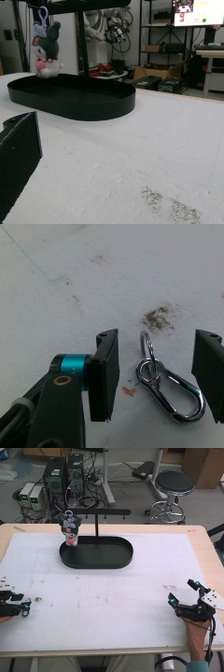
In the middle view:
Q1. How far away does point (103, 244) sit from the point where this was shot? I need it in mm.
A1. approximately 176 mm

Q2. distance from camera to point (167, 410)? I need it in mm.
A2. approximately 118 mm

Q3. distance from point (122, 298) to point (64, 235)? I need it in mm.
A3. approximately 83 mm

